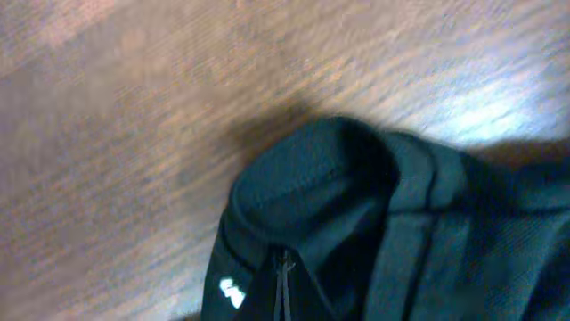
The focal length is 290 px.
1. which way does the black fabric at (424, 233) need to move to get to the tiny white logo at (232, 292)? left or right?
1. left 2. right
1. left
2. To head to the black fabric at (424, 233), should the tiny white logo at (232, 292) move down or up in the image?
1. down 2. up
2. up
